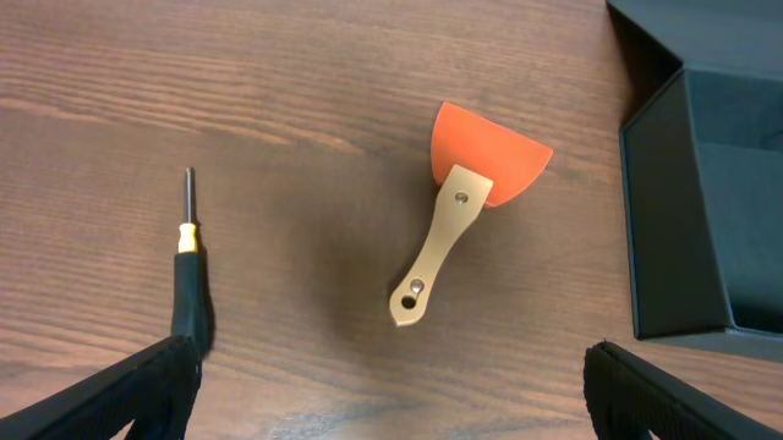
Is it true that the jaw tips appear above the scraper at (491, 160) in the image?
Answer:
nope
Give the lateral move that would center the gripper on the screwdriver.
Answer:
134 millimetres left
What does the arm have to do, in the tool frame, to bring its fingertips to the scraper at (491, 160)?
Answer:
78 millimetres right, 25 millimetres down, 236 millimetres forward
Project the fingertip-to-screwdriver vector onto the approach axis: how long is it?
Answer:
132 millimetres
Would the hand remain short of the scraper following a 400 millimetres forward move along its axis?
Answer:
nope
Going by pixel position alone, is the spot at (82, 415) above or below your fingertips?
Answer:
below
